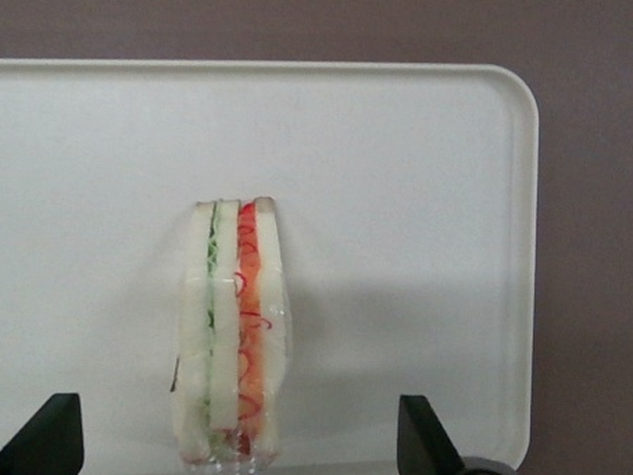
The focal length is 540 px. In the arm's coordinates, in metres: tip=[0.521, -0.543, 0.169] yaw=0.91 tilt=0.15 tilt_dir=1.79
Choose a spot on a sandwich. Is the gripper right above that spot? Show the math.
Sandwich: pixel (235, 332)
Where the gripper would land: (238, 328)
Error right in the picture ≈ -0.002 m
Error up in the picture ≈ -0.001 m
Picture right, in the arm's axes = (cos(yaw), sin(yaw)) = (cos(0.91), sin(0.91)) = (0.614, 0.790)
Picture up, in the arm's axes = (-sin(yaw), cos(yaw)) = (-0.790, 0.614)
Move = error right × picture right + error up × picture up = -0.002 × (0.614, 0.790) + (-0.001) × (-0.790, 0.614) = (0.000, -0.002) m
Target = tip + move = (0.521, -0.543) + (0.000, -0.002) = (0.521, -0.545) m
Distance to move = √(0.000² + (-0.002)²) = 0.002 m
Lined up (within 0.02 m)? 0.002 < 0.02, so yes
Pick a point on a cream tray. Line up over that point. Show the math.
Cream tray: pixel (18, 197)
Where the gripper would land: (238, 328)
Error right in the picture ≈ -0.124 m
Error up in the picture ≈ 0.066 m
Picture right, in the arm's axes = (cos(yaw), sin(yaw)) = (cos(0.91), sin(0.91)) = (0.614, 0.790)
Picture up, in the arm's axes = (-sin(yaw), cos(yaw)) = (-0.790, 0.614)
Move = error right × picture right + error up × picture up = -0.124 × (0.614, 0.790) + 0.066 × (-0.790, 0.614) = (-0.128, -0.057) m
Target = tip + move = (0.521, -0.543) + (-0.128, -0.057) = (0.393, -0.600) m
Distance to move = √((-0.128)² + (-0.057)²) = 0.140 m
Lined up before the move (within 0.02 m)? 0.140 ≥ 0.02, so no
